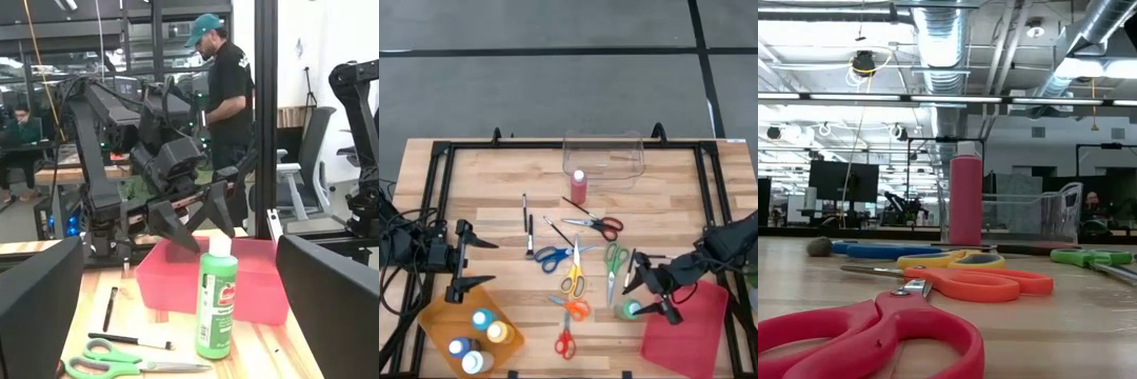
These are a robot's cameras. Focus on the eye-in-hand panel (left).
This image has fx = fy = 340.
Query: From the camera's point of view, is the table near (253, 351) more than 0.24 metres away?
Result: yes
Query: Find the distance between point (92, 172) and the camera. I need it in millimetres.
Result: About 701 millimetres from the camera.
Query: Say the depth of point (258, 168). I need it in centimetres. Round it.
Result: Depth: 75 centimetres.
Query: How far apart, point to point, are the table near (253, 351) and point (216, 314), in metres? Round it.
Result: Just about 0.09 metres.
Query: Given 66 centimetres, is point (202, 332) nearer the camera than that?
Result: yes
